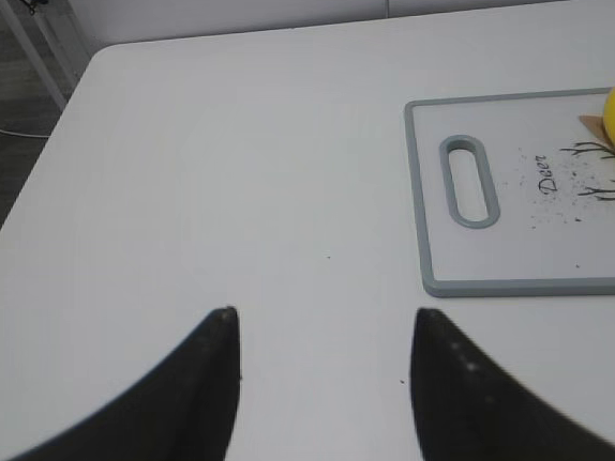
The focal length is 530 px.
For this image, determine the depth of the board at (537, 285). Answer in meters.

0.382 meters

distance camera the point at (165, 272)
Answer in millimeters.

443 millimeters

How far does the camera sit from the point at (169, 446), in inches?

2.8 inches

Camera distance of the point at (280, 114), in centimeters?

55.6 centimeters

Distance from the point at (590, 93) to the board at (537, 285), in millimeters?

237 millimeters

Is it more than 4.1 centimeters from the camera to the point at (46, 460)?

Yep

